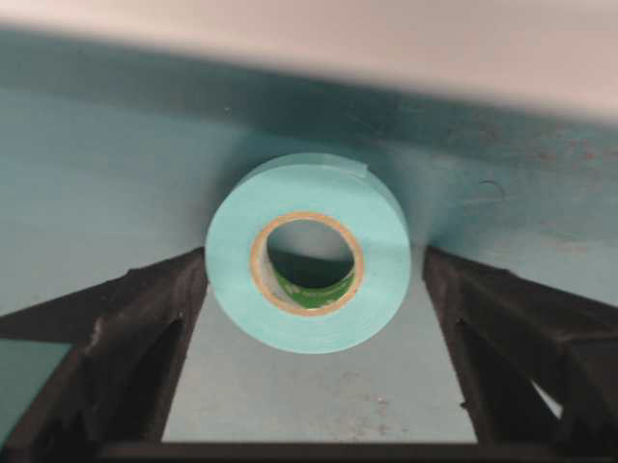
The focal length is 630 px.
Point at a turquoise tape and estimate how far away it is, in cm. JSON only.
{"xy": [335, 187], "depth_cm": 15.0}
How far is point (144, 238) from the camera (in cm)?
17.6
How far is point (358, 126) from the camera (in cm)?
15.6
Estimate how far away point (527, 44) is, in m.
0.144
